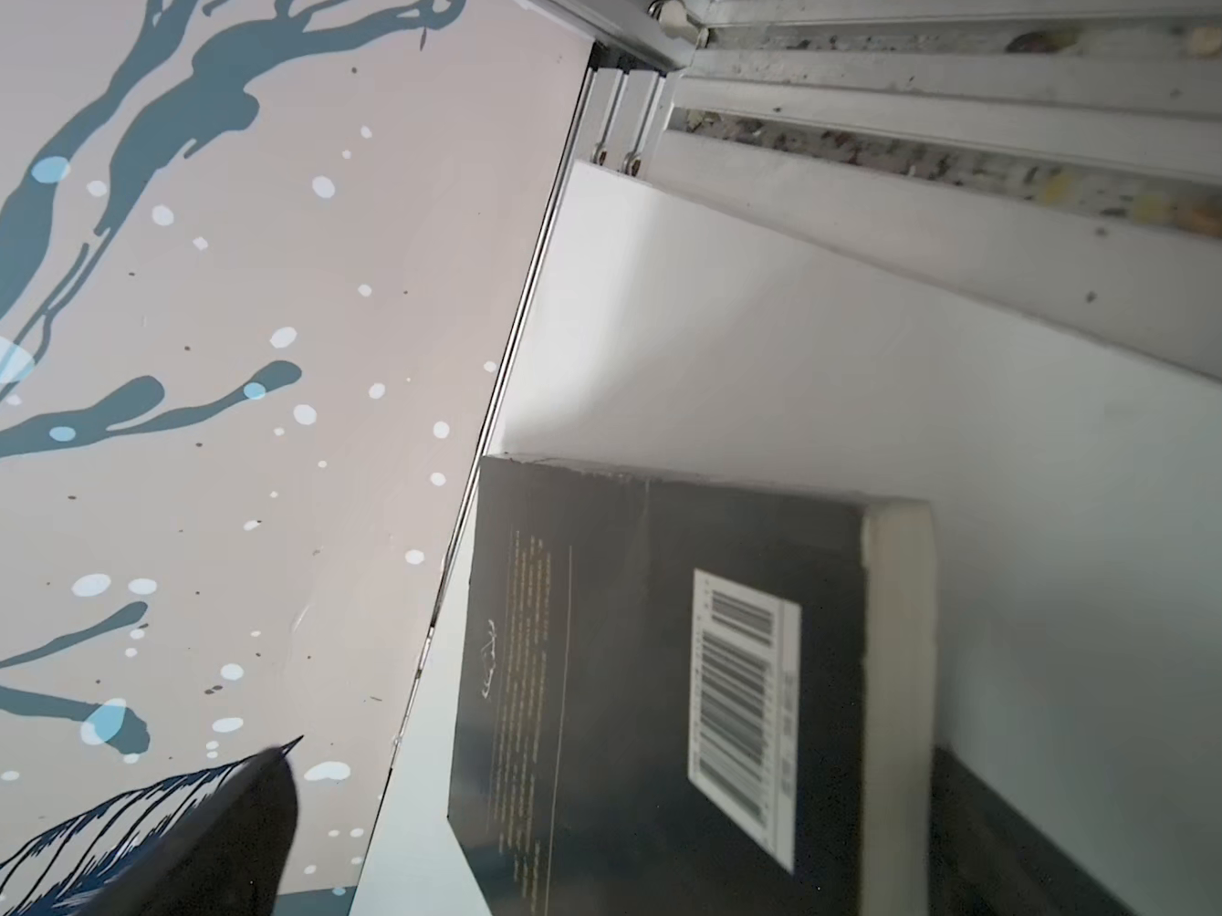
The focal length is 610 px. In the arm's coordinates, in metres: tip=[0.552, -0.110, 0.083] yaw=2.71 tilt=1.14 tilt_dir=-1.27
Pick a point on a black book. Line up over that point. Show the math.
Black book: at (690, 780)
Spot straight below the gripper: (731, 759)
Error right in the image ≈ -0.014 m
Error up in the image ≈ -0.006 m
Image right, in the arm's axes = (cos(yaw), sin(yaw)) = (cos(2.71), sin(2.71)) = (-0.908, 0.418)
Image up, in the arm's axes = (-sin(yaw), cos(yaw)) = (-0.418, -0.908)
Move = error right × image right + error up × image up = -0.014 × (-0.908, 0.418) + (-0.006) × (-0.418, -0.908) = (0.015, 0.000) m
Goal = tip + move = (0.552, -0.110) + (0.015, 0.000) = (0.567, -0.110) m
Length of the move = √(0.015² + 0.000²) = 0.015 m
Lined up already (within 0.02 m)? 0.015 < 0.02, so yes
